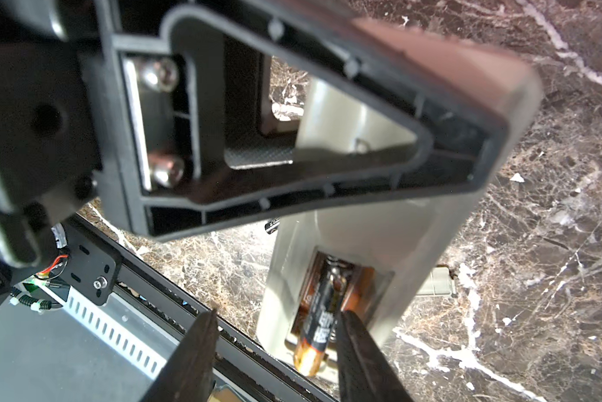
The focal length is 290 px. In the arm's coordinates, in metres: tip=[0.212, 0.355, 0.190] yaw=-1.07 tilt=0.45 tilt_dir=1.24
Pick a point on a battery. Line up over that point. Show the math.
Battery: pixel (325, 305)
Going straight down, the gripper lands at: (282, 304)
Gap right in the image: about 0.016 m
Gap up in the image: about 0.004 m
Image right, in the arm's axes = (cos(yaw), sin(yaw)) = (cos(-1.07), sin(-1.07)) = (0.480, -0.877)
Image up, in the arm's axes = (-sin(yaw), cos(yaw)) = (0.877, 0.480)
Move = gap right * image right + gap up * image up = 0.016 * (0.480, -0.877) + 0.004 * (0.877, 0.480) = (0.011, -0.012) m
Target = tip + move = (0.212, 0.355) + (0.011, -0.012) = (0.223, 0.343) m
Distance to move = sqrt(0.011^2 + (-0.012)^2) = 0.016 m
Lined up before moving (within 0.02 m)? 0.016 < 0.02, so yes
